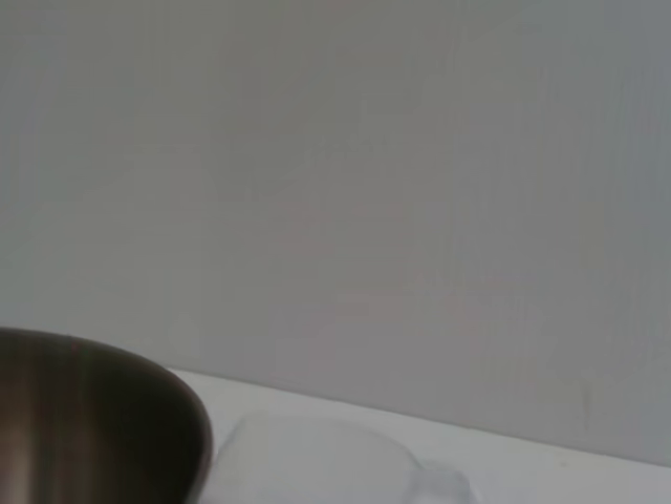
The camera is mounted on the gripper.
closest between the spot at (x=589, y=167) and the spot at (x=247, y=63):
spot at (x=589, y=167)
closest to lens, the spot at (x=174, y=258) or the spot at (x=478, y=323):
spot at (x=478, y=323)
front-most of the spot at (x=191, y=179), the spot at (x=600, y=254):
spot at (x=600, y=254)
